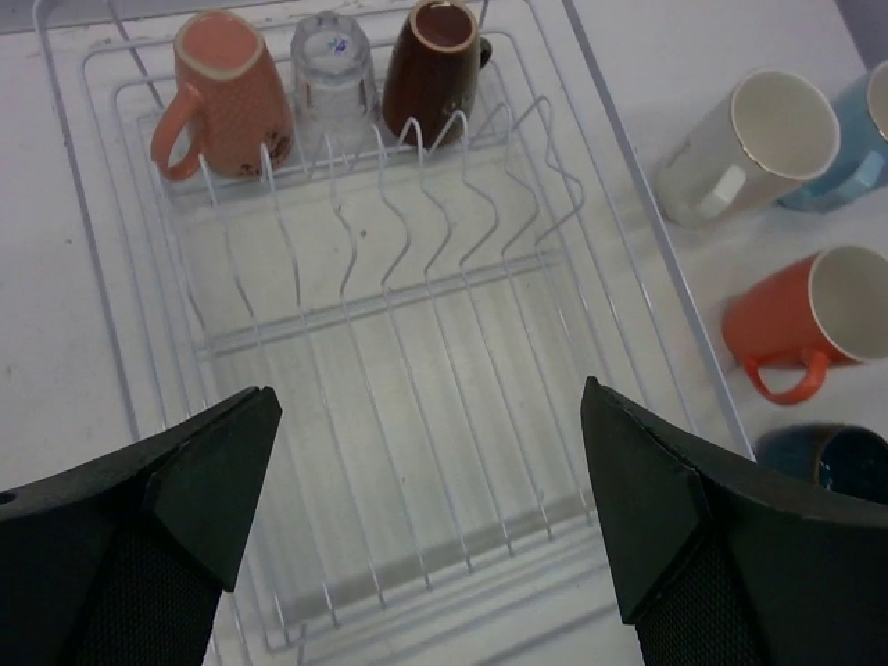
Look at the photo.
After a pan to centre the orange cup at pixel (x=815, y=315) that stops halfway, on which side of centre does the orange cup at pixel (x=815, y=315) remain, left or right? right
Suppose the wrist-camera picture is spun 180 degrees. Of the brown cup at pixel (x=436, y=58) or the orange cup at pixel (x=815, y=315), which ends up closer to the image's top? the orange cup
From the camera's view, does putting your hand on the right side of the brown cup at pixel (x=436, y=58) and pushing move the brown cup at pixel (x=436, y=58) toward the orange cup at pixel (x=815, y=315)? no
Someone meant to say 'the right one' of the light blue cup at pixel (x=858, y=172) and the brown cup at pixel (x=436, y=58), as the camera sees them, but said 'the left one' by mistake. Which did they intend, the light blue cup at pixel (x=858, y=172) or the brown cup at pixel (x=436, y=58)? the light blue cup
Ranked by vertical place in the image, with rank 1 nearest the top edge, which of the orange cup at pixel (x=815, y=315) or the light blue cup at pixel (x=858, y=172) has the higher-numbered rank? the orange cup
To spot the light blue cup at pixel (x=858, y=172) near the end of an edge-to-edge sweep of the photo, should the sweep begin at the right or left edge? left
